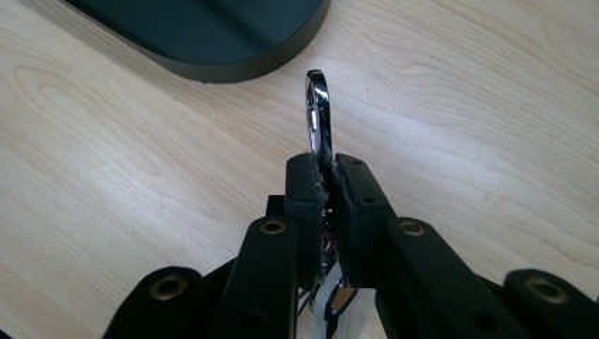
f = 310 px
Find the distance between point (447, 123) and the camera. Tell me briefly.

The camera is separated from point (447, 123) by 0.202m.

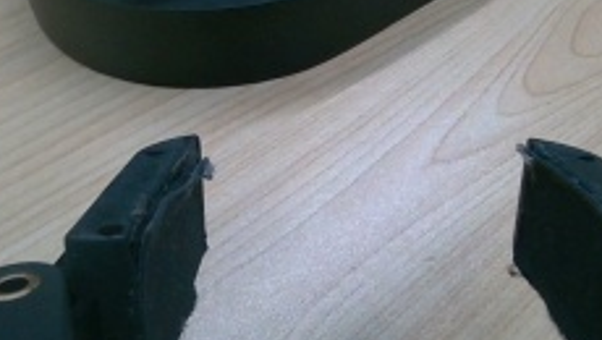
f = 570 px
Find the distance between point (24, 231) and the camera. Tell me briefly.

The camera is separated from point (24, 231) by 0.153m.

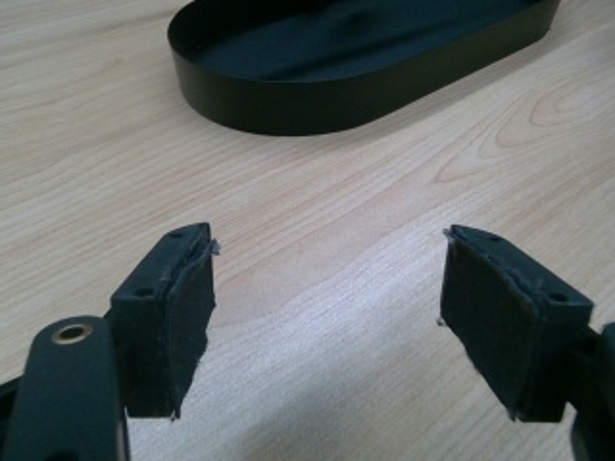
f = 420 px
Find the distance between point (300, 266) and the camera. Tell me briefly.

The camera is separated from point (300, 266) by 0.163m.

